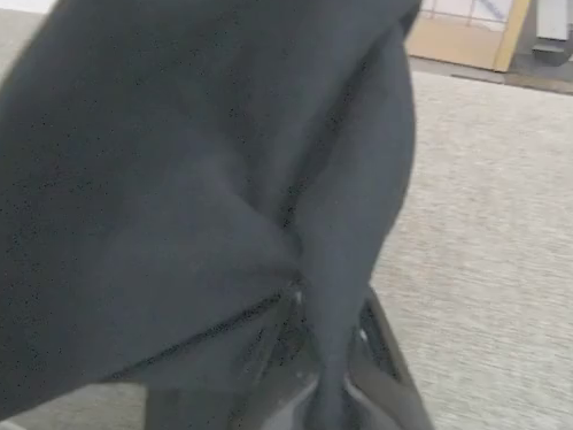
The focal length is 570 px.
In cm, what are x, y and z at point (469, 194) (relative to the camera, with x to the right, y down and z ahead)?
(7.4, -0.8, 22.9)

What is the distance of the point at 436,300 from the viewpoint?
20.1 centimetres

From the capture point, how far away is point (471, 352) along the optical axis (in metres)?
0.190

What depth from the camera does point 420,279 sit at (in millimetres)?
206

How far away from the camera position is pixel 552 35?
2.277 feet

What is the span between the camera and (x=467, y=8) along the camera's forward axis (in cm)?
70.2

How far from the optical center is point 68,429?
0.180 metres

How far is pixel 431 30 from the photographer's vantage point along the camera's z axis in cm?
73.8

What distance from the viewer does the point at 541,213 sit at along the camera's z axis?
0.731ft

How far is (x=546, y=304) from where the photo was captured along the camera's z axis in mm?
199
